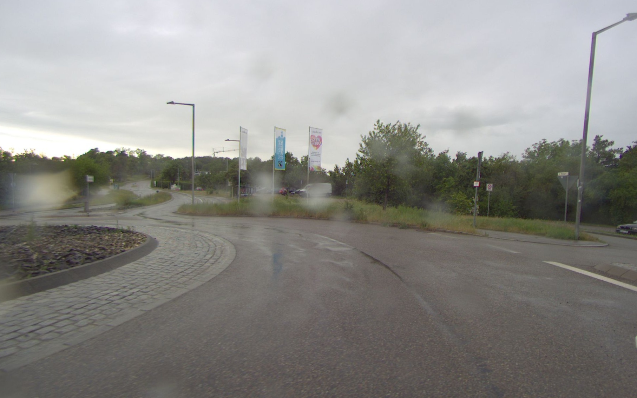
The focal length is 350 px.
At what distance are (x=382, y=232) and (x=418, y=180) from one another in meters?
44.9

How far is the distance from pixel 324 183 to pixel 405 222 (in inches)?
1919

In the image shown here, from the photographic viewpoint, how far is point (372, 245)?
30.5 ft

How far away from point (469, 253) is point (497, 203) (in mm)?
36440

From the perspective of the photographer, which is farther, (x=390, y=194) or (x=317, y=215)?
(x=390, y=194)

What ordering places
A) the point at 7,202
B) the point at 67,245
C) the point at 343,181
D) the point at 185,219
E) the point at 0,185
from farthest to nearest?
the point at 343,181, the point at 0,185, the point at 7,202, the point at 185,219, the point at 67,245

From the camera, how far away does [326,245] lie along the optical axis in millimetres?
9220

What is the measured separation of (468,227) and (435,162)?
4408cm

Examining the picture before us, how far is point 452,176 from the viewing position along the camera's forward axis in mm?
47751

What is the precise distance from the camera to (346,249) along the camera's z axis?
28.4 ft

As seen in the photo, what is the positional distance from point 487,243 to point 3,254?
11.0 metres

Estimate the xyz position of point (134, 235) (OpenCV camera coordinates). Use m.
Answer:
(-4.94, 0.95, 9.29)

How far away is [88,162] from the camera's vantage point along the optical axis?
62.1m

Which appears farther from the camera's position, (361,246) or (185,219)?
(185,219)

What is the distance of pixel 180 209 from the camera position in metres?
26.6

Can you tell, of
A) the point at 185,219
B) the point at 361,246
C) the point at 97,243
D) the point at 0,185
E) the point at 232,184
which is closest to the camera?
the point at 97,243

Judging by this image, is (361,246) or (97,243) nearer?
(97,243)

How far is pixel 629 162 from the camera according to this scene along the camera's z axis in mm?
37799

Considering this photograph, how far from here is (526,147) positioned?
58.5 meters

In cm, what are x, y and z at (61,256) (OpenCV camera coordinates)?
(-471, 102, 633)

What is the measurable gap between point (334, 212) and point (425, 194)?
42699mm

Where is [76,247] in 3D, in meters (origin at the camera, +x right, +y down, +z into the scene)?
(-4.78, 0.92, 6.82)

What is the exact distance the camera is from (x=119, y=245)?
757cm
